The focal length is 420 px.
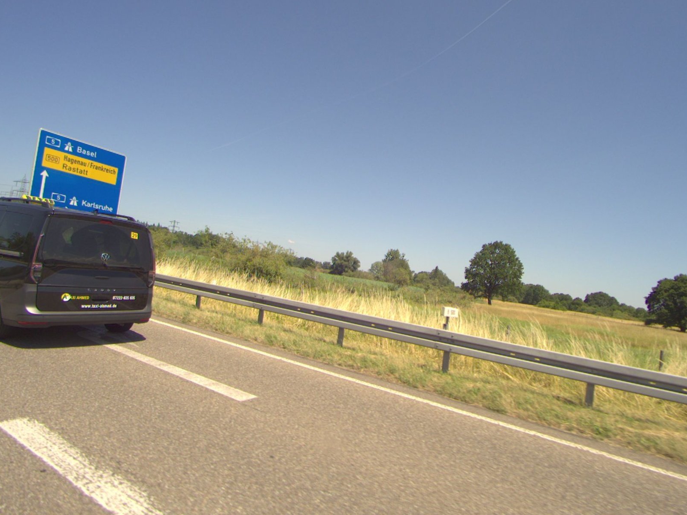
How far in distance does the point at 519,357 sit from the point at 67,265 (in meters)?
5.78

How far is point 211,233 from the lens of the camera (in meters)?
60.7

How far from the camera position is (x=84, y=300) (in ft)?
16.1

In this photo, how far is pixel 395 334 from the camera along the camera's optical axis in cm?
689

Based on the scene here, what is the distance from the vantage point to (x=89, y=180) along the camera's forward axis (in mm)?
18600

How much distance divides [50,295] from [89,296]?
0.38 metres

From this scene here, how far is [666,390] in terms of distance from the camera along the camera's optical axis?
16.0 feet

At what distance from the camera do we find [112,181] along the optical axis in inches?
760

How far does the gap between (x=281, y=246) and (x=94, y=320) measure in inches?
1657

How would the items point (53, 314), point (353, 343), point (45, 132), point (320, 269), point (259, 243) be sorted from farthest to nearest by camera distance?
point (320, 269), point (259, 243), point (45, 132), point (353, 343), point (53, 314)

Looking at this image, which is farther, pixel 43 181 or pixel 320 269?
pixel 320 269

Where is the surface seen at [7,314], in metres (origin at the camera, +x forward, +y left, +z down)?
(5.27, 4.02, 0.67)

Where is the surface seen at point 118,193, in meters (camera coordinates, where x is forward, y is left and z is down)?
(19.52, 10.01, -2.71)

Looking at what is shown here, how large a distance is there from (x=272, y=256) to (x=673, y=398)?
130 feet

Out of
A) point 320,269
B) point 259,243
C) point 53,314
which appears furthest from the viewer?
point 320,269

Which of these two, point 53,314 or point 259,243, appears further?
point 259,243

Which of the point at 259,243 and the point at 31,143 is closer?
the point at 31,143

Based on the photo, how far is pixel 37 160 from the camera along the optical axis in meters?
17.2

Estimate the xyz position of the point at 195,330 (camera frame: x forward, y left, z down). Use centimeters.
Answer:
(794, 272, 131)

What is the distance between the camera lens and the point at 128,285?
5.33 m

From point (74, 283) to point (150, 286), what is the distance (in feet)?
2.88

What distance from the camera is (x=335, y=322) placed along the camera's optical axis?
24.8 ft

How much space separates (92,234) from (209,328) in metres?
3.72
